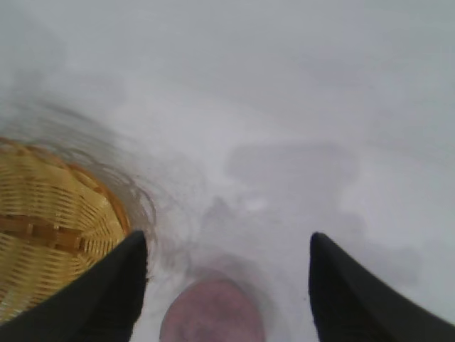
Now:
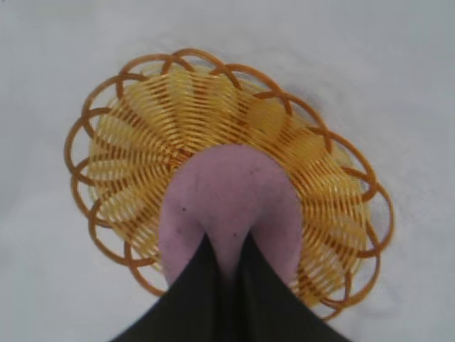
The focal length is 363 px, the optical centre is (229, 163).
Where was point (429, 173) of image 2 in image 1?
[193, 176]
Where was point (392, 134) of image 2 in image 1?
[156, 154]
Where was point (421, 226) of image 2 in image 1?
[200, 221]
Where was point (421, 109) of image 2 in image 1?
[172, 128]
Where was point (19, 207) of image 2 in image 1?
out of view
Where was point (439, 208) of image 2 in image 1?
[209, 202]
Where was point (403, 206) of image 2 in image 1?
[181, 209]
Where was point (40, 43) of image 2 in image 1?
out of view
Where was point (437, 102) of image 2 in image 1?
[182, 119]
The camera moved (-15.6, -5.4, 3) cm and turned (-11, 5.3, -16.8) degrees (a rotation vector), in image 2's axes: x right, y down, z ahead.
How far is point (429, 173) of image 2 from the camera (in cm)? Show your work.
In image 1: (193, 176)
Lens distortion: small
With the camera's turn undone = (193, 176) rotated by (11, -5.3, 16.8) degrees = (166, 90)
Disparity in x = 166 - 429 = -263 px
Pixels from centre = 166 - 229 = -63 px
Depth = (focal length * move right - pixels from centre * move ahead) / disparity = (363 * (-15.6) - (-63) * 3) / (-263) = (-5662.8 - (-189)) / (-263) = -5473.8 / (-263) = 20.8 cm
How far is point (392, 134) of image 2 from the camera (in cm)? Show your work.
In image 1: (156, 154)
Lens distortion: small
With the camera's turn undone = (156, 154) rotated by (11, -5.3, 16.8) degrees = (135, 56)
Disparity in x = 135 - 392 = -257 px
Pixels from centre = 135 - 229 = -94 px
Depth = (focal length * move right - pixels from centre * move ahead) / disparity = (363 * (-15.6) - (-94) * 3) / (-257) = (-5662.8 - (-282)) / (-257) = -5380.8 / (-257) = 20.9 cm
